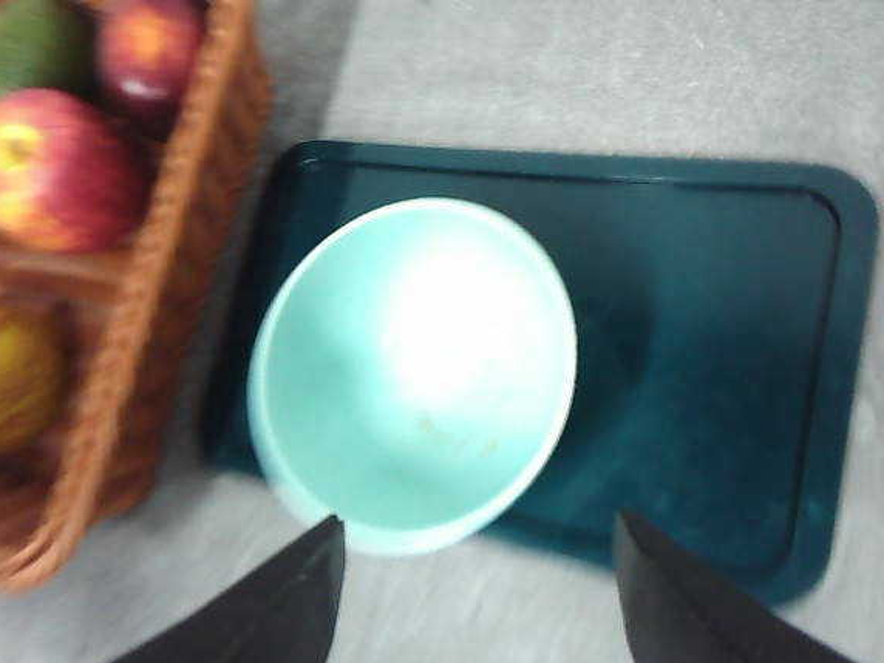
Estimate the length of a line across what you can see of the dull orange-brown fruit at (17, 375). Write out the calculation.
True size ≈ 6.5 cm
Opposite edges: (15, 448), (20, 309)
Apparent size = sqrt((20 - 15)^2 + (448 - 309)^2) = 139 px
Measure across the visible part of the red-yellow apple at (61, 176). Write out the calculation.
True size ≈ 6.9 cm
Opposite edges: (61, 91), (61, 251)
Apparent size = 251 - 91 = 160 px
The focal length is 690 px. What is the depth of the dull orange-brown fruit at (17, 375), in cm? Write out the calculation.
Depth = focal length * true size / apparent size = 690 * 6.5 / 139 = 32.3 cm
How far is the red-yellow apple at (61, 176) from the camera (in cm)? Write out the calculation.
Depth = focal length * true size / apparent size = 690 * 6.9 / 160 = 29.8 cm
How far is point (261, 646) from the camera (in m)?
0.086
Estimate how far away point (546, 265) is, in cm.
24.3
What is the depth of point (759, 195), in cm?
26.7
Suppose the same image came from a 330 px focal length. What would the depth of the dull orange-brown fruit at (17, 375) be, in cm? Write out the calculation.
Depth = focal length * true size / apparent size = 330 * 6.5 / 139 = 15.4 cm
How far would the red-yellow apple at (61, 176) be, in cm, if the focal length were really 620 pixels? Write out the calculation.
Depth = focal length * true size / apparent size = 620 * 6.9 / 160 = 26.7 cm
